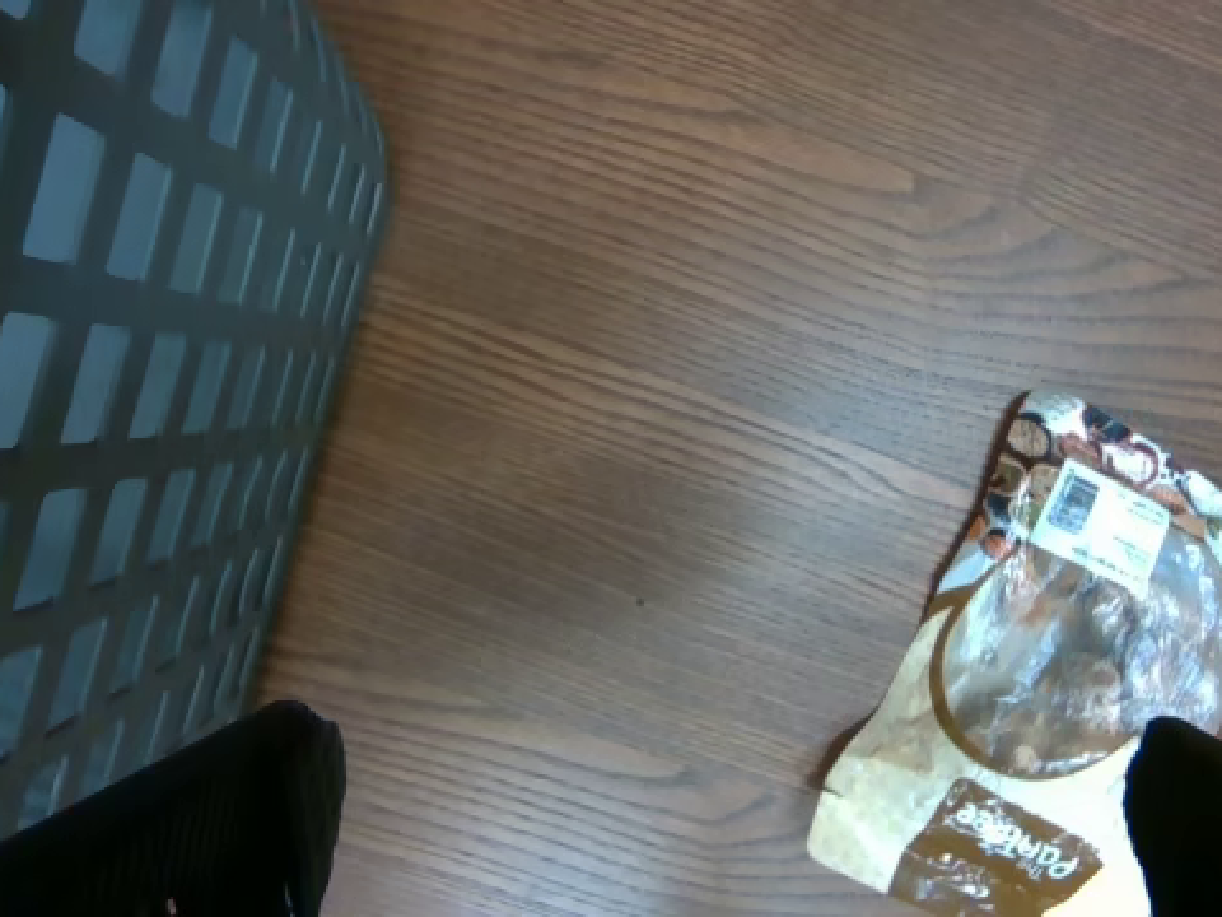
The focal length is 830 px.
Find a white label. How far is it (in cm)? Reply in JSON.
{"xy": [1101, 526], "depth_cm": 34.7}
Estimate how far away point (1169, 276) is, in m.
0.373
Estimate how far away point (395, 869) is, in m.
0.373
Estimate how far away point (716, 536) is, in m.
0.370
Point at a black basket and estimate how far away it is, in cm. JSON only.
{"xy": [151, 174], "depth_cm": 17.9}
